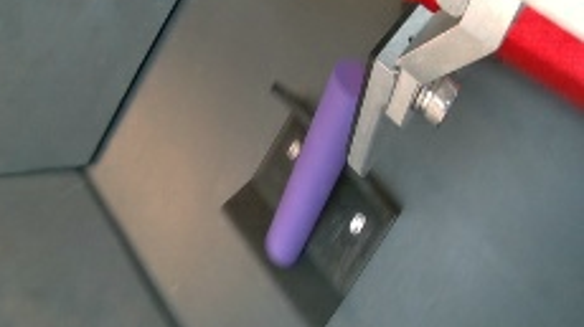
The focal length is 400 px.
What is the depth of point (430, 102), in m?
0.118
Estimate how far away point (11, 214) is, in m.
0.451
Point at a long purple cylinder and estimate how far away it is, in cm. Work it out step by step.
Location: (323, 155)
Edges: (300, 156), (338, 171)
Apparent span = sqrt((338 - 300)^2 + (171 - 156)^2) = 41 px
Physical span ≈ 2.8 cm
Depth = focal length * physical span / apparent span = 400 * 2.8 / 41 = 27.3 cm
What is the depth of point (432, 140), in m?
0.336
